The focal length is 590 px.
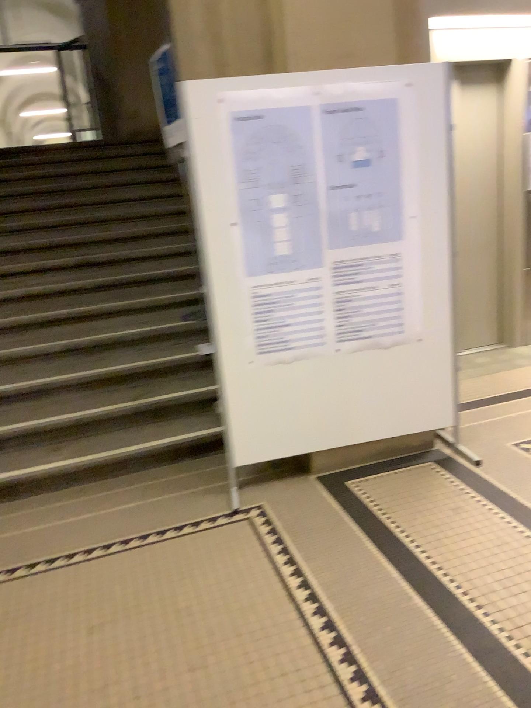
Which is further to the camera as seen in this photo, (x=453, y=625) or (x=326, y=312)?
(x=326, y=312)

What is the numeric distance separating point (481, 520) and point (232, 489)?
116 centimetres

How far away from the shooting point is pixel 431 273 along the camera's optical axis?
9.70 feet

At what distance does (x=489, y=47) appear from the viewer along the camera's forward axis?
4230mm

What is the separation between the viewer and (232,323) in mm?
2779

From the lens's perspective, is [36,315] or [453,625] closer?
[453,625]

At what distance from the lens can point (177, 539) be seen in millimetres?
2609

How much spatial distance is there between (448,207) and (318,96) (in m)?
0.84

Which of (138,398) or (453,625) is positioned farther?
(138,398)

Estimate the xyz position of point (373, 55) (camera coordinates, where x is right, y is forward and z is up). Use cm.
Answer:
(51, 277, 136)

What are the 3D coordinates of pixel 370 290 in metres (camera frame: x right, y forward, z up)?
(0.52, 2.90, 0.27)

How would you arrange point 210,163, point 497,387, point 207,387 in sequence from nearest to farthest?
point 210,163, point 207,387, point 497,387

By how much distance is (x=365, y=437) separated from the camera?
309 centimetres

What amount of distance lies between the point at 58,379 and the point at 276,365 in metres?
1.61

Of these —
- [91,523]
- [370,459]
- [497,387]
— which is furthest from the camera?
[497,387]

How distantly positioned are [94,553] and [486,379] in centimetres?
287

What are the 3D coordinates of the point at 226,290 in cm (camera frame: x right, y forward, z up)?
(-17, 274, 26)

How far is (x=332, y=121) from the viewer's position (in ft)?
8.78

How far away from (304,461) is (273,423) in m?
0.34

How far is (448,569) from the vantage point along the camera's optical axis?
7.23 feet

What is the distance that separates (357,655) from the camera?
73.0 inches

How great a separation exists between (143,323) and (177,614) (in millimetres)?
2445

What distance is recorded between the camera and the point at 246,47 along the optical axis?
2.77m
